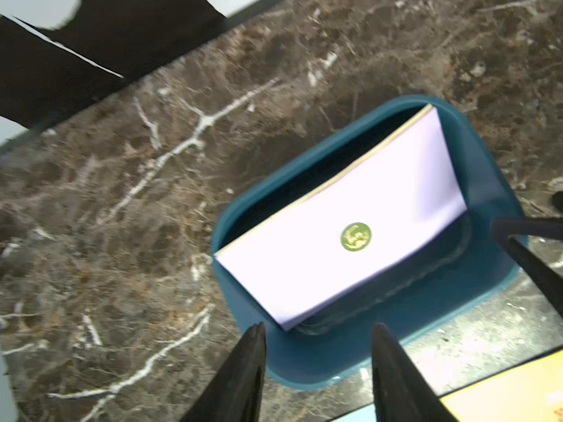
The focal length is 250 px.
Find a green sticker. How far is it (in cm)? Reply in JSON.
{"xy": [356, 234], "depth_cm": 22.8}
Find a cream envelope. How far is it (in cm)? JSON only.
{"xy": [374, 214], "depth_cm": 22.3}
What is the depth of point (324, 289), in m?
0.252
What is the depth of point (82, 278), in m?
0.307
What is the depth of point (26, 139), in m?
0.331
